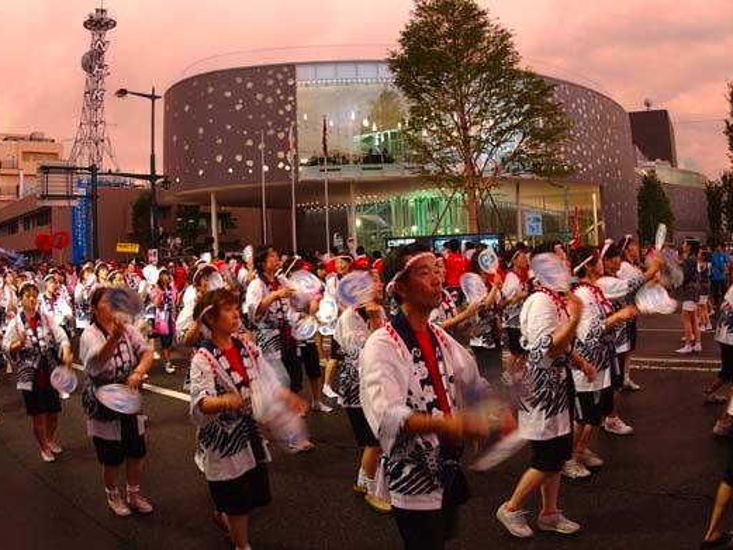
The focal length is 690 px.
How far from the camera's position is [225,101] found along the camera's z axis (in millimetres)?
41969

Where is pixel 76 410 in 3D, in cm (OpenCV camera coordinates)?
(-402, 187, 953)

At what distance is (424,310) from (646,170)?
75.0 metres

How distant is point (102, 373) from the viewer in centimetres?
516

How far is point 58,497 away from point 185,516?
4.50 ft

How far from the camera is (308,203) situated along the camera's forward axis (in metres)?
49.2

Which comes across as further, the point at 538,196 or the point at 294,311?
the point at 538,196

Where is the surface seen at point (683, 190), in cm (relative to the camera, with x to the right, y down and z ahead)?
(3624, -967, 7947)

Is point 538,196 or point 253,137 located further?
point 538,196

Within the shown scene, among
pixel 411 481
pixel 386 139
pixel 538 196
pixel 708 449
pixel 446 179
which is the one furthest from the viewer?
pixel 538 196

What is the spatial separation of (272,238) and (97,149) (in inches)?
1184

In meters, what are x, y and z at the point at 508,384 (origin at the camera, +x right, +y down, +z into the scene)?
(0.72, 0.55, 3.49)

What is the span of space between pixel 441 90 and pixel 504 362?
17958mm

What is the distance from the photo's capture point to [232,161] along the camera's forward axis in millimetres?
41755

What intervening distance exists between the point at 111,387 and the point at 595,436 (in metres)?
4.60

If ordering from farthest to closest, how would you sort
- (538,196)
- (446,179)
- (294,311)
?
(538,196)
(446,179)
(294,311)

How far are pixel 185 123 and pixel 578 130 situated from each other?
26.1 metres

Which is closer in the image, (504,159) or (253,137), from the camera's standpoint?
(504,159)

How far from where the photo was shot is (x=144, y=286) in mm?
12168

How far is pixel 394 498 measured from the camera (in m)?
2.91

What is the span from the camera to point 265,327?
758cm

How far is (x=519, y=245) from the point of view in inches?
369

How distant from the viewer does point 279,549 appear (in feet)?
15.0
